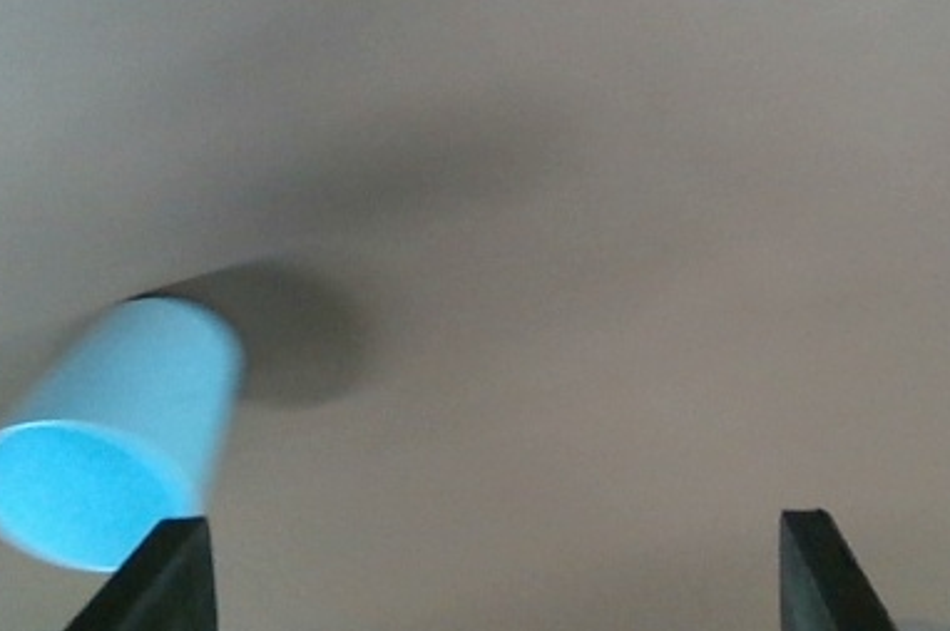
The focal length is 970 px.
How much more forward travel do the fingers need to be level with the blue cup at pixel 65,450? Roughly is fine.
around 18 centimeters

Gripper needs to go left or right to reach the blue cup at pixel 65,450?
left

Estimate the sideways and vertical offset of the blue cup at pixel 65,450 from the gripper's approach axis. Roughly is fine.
left by 17 centimeters, then down by 6 centimeters

